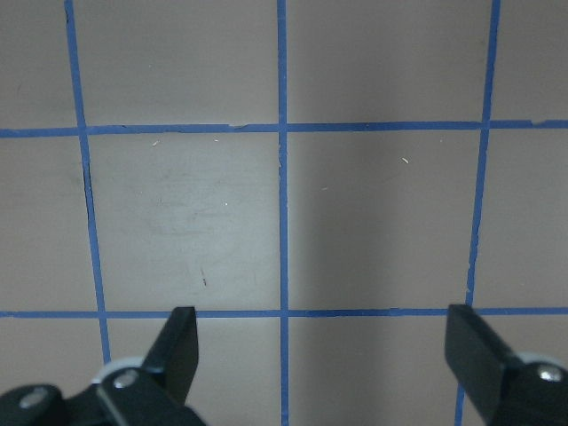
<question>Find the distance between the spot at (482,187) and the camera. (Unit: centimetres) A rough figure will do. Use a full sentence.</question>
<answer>The spot at (482,187) is at a depth of 51 centimetres.</answer>
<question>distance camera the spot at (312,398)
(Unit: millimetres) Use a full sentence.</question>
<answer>The camera sees the spot at (312,398) at a depth of 568 millimetres.</answer>
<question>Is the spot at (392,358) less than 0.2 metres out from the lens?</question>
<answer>no</answer>
